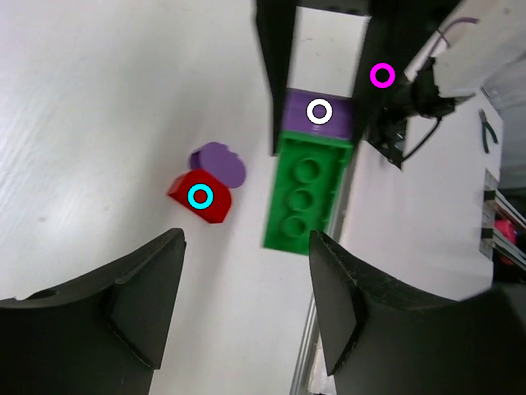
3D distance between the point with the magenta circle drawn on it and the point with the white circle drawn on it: 3.3 centimeters
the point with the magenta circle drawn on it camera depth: 13.1 centimeters
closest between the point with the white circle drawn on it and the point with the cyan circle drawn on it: the point with the white circle drawn on it
